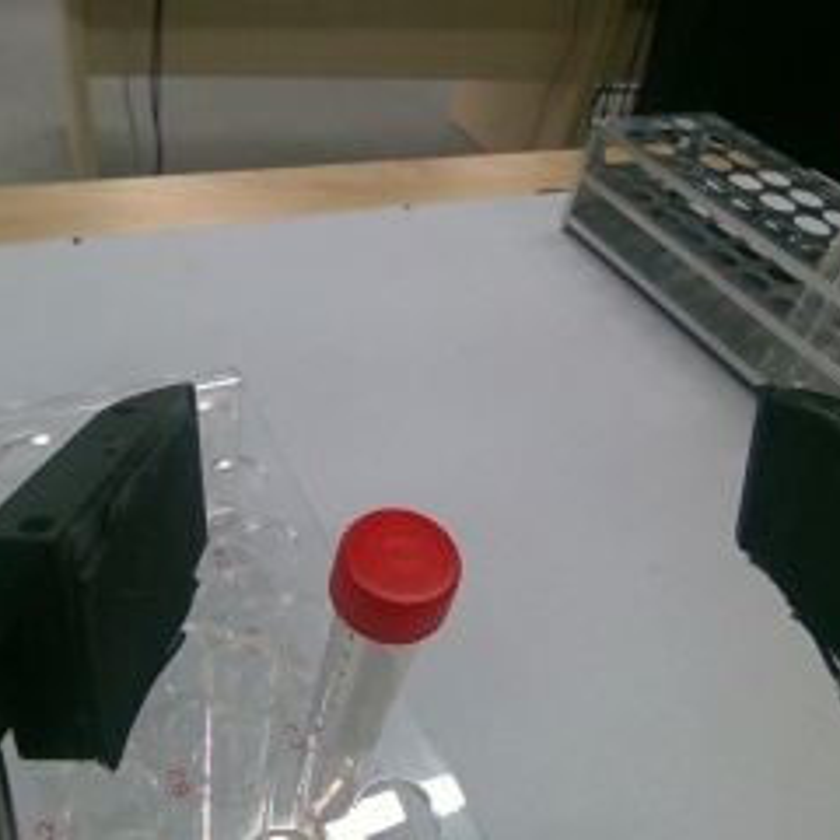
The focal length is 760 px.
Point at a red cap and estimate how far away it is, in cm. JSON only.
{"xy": [397, 565], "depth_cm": 12.4}
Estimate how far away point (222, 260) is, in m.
0.407
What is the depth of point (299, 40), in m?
1.477
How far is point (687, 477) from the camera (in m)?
0.340
